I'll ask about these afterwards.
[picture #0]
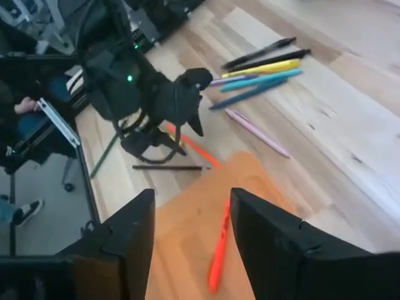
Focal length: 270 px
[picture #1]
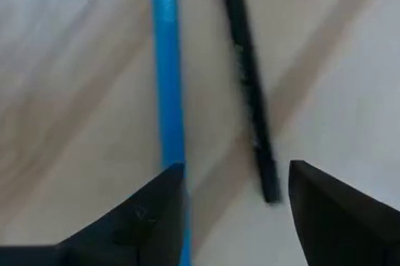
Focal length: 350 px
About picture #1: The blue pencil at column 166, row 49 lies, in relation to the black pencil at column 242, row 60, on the left side of it in the image.
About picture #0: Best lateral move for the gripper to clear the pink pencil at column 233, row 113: left.
